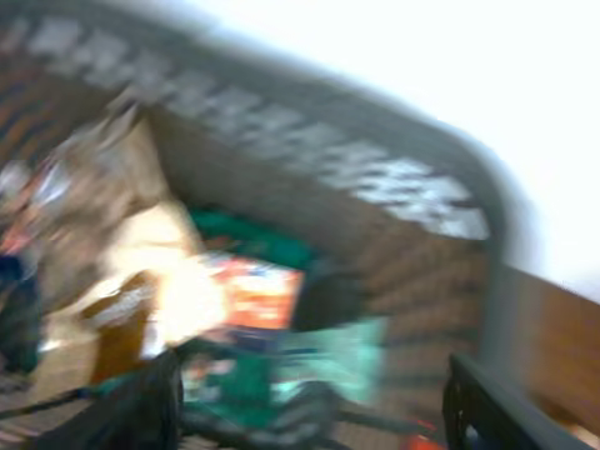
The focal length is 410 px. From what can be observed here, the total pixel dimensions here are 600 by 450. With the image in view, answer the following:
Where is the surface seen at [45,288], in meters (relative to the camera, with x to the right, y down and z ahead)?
(-0.219, 0.054, 0.354)

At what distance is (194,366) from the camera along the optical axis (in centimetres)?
37.1

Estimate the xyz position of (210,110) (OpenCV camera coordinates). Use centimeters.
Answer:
(-7.6, -9.7, 34.8)

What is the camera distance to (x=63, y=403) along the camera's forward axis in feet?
1.08

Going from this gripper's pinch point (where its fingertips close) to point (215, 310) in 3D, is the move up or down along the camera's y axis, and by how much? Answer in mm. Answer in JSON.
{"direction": "down", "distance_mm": 37}

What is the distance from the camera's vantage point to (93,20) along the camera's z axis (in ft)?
1.00

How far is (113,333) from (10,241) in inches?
5.14

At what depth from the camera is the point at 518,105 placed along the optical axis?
0.37 metres

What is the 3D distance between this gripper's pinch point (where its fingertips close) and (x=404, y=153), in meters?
0.25

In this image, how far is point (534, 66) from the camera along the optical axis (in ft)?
1.09

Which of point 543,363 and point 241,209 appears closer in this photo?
point 241,209

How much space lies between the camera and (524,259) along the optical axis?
274 millimetres

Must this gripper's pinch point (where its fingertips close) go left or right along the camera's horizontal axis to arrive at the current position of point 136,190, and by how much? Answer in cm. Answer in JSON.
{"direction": "left", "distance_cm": 13.5}

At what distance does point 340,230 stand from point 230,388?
194 millimetres

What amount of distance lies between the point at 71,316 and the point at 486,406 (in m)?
0.36

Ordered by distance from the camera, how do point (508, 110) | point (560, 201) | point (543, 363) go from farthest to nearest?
1. point (543, 363)
2. point (560, 201)
3. point (508, 110)

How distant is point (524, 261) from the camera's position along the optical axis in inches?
10.75

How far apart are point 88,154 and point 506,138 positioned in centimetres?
39.3

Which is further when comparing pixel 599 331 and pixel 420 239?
pixel 599 331

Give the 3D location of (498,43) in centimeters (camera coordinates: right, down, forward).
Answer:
(16.5, -15.1, 32.9)

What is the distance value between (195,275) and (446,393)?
0.912 ft

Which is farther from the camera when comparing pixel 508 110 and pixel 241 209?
pixel 241 209

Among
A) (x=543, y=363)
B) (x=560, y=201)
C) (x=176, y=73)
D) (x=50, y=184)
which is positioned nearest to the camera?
(x=176, y=73)

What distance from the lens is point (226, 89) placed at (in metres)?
0.32

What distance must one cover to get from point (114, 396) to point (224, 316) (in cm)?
27.9

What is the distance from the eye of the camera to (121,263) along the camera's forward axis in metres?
0.33

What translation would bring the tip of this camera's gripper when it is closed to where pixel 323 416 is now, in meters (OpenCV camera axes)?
(0.020, 0.158, 0.312)
